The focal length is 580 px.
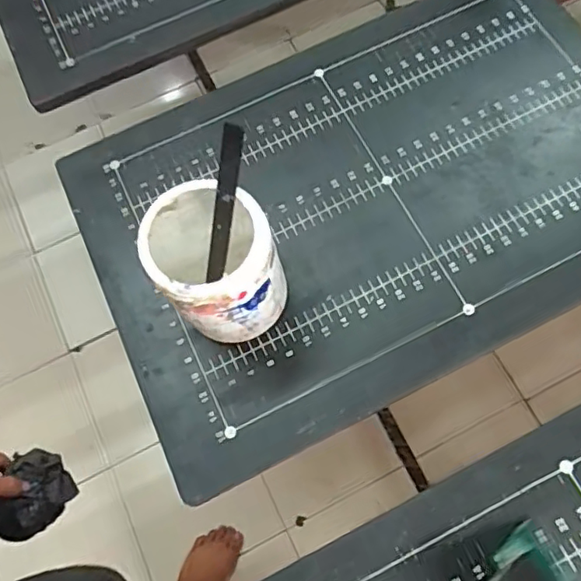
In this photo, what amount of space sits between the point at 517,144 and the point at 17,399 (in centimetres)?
144.0

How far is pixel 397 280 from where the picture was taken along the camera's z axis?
0.567 m

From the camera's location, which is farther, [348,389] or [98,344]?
[98,344]

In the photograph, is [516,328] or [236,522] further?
[236,522]

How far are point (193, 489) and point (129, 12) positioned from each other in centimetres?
59.1

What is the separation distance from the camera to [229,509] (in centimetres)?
139.9

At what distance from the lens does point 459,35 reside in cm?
65.6

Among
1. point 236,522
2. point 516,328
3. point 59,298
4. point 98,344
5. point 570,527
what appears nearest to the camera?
point 570,527

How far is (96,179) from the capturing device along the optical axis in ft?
2.161

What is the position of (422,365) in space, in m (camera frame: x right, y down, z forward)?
(0.123, 0.069, 0.537)

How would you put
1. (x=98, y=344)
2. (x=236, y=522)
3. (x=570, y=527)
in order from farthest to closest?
(x=98, y=344) → (x=236, y=522) → (x=570, y=527)

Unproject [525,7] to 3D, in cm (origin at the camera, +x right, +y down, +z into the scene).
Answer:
(27.9, -33.6, 66.8)

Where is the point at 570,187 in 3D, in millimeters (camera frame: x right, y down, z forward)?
(286, -105, 576)

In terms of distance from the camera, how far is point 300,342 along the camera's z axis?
559 millimetres

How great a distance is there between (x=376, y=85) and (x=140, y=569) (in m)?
1.214

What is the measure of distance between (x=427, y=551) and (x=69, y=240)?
4.850 ft

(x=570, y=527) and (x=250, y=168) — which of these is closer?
(x=570, y=527)

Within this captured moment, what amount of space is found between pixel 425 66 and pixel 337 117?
12.0 centimetres

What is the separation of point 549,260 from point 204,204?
0.332 metres

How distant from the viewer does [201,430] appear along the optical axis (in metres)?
0.544

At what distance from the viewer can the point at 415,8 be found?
67.8 centimetres

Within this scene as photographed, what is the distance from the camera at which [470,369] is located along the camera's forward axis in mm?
1302

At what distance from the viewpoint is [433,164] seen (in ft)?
2.009
